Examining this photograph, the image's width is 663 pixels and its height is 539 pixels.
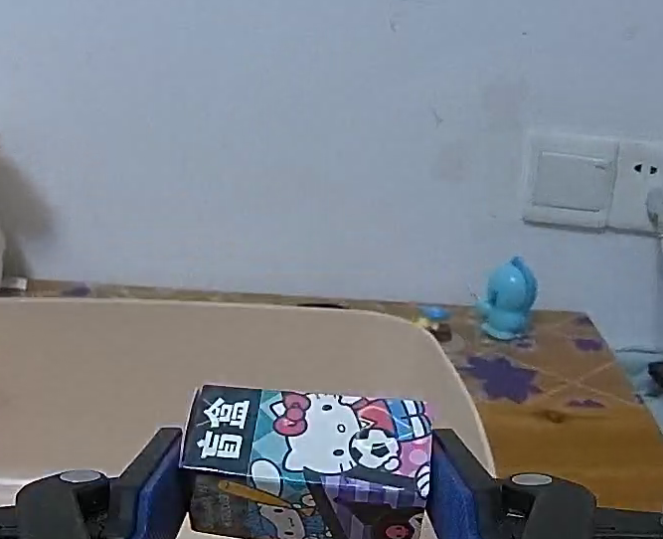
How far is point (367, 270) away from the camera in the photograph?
0.72 m

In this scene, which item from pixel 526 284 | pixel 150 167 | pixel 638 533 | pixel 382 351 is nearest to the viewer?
pixel 638 533

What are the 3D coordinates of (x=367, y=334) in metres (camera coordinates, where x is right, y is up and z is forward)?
(0.018, -0.033, 0.381)

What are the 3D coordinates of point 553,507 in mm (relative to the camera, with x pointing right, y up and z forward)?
(29, -30, 89)

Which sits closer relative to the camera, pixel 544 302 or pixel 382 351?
pixel 382 351

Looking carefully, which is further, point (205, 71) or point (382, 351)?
point (205, 71)

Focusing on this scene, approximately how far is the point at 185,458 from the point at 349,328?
26.0 cm

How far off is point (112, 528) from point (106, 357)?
0.991 ft

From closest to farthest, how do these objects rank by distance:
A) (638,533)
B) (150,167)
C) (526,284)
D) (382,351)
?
(638,533) → (382,351) → (526,284) → (150,167)

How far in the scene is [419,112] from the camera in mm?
666

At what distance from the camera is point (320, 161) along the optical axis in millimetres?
683

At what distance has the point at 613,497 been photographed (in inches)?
16.69

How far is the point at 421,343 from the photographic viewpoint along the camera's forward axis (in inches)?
14.24

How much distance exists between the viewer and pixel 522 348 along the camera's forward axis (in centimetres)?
63.0

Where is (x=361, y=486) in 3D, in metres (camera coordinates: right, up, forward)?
(0.005, -0.037, 0.122)

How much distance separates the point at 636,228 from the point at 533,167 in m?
0.12

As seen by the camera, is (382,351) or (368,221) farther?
(368,221)

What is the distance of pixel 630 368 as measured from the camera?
2.281ft

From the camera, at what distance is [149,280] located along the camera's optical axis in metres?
0.73

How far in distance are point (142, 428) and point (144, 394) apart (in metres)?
0.02

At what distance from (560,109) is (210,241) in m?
0.36

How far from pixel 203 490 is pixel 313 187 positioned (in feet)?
1.89

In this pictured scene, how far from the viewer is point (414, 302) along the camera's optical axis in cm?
72.3
